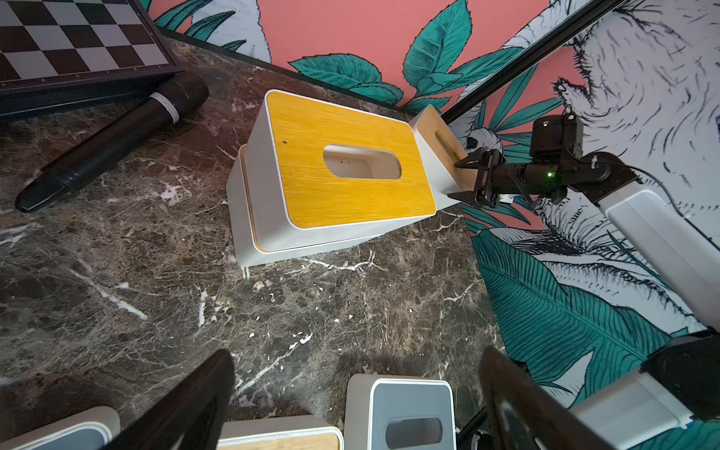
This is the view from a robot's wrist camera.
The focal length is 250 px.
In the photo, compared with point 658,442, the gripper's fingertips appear higher.
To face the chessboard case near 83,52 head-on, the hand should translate 30.8 centimeters left and 11.7 centimeters up.
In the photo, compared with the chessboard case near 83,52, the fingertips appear lower.
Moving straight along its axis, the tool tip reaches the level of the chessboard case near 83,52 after 27.4 centimeters.
